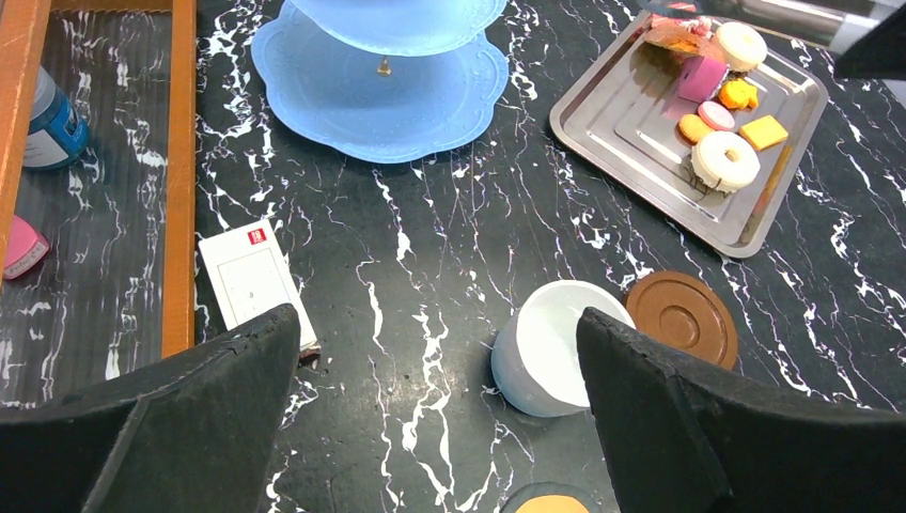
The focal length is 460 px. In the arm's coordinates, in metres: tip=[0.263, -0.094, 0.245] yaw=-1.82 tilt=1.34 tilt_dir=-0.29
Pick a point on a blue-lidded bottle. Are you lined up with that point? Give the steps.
Blue-lidded bottle: pixel (58, 128)
Going straight down, the gripper lands at: (390, 415)
Offset right in the image ~ -0.274 m
Offset up in the image ~ 0.200 m
Image right, in the arm's axes = (cos(yaw), sin(yaw)) = (cos(-1.82), sin(-1.82)) = (-0.247, -0.969)
Image up, in the arm's axes = (-sin(yaw), cos(yaw)) = (0.969, -0.247)
Move = offset right * image right + offset up * image up = -0.274 * (-0.247, -0.969) + 0.200 * (0.969, -0.247) = (0.261, 0.216) m
New position = tip + move = (0.263, -0.094) + (0.261, 0.216) = (0.524, 0.122) m
Length of the move = sqrt(0.261**2 + 0.216**2) = 0.339 m
Lined up (within 0.02 m)? 0.339 >= 0.02, so no
